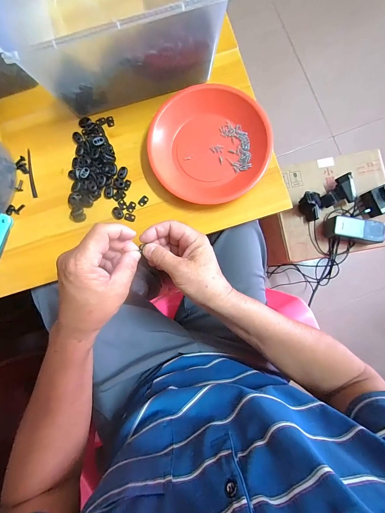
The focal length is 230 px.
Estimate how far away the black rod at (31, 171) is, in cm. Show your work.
Edges: (27, 149), (36, 198)
Physical span ≈ 8.8 cm
Span in pixels = √((36 − 27)² + (198 − 149)²) = 50 px
Depth = focal length × physical span / span in pixels = 230 × 8.8 / 50 = 40.5 cm
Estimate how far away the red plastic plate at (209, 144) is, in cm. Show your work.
Edges: (146, 144), (273, 144)
Physical span ≈ 21.1 cm
Span in pixels = 273 − 146 = 127 px
Depth = focal length × physical span / span in pixels = 230 × 21.1 / 127 = 38.2 cm
